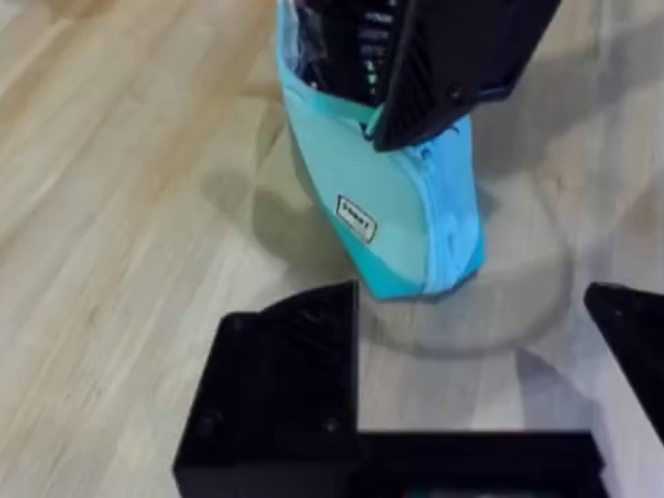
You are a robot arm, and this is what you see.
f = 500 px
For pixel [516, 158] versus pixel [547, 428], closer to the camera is pixel [547, 428].
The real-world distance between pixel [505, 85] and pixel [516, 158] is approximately 214 millimetres.
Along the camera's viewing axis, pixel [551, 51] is 418 millimetres out.
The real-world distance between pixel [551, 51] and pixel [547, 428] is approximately 310 millimetres.
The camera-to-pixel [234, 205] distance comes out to 358 millimetres.
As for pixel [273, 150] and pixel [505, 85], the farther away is pixel [273, 150].
